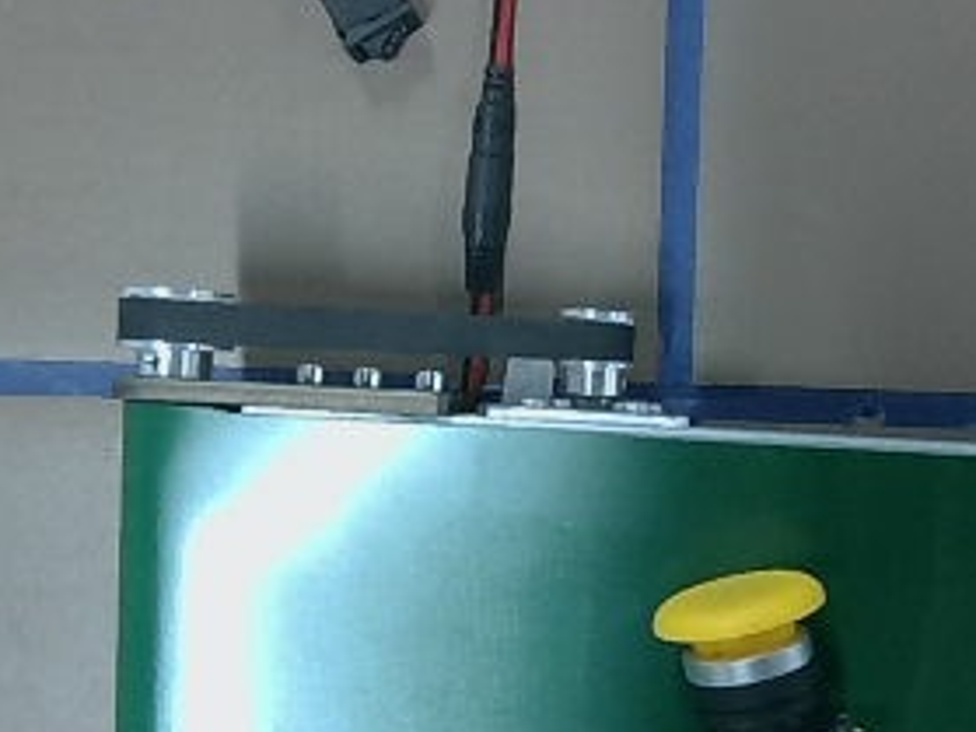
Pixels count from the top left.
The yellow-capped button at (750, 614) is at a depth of 14.4 in.
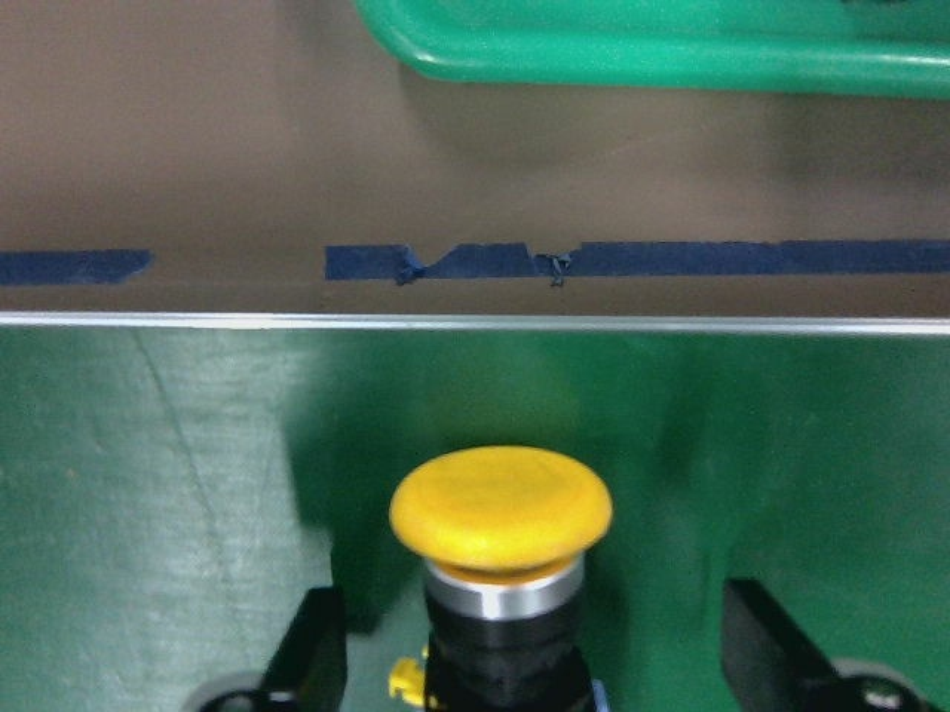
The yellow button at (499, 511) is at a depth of 4.5 in.
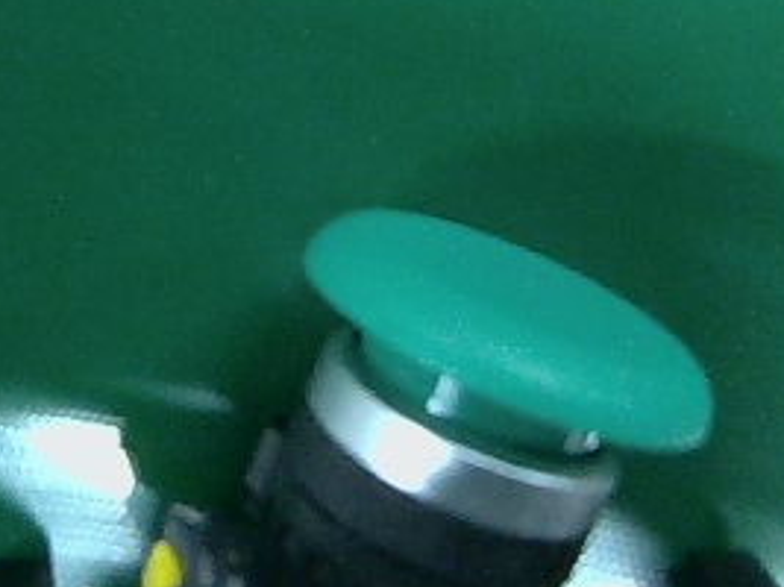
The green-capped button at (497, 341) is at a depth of 4.7 in.
